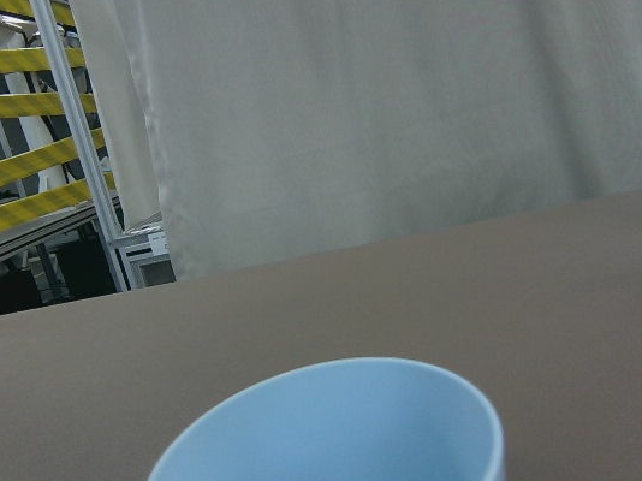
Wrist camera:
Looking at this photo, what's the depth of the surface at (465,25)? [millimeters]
It's 1083 mm away.

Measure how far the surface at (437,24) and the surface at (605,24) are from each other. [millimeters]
Around 301 mm, point to point.

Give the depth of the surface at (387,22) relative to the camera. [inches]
It's 43.1 in away.

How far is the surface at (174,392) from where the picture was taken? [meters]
Estimated at 0.357 m.

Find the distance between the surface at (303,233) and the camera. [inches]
46.6 in.

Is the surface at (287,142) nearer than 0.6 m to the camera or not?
no

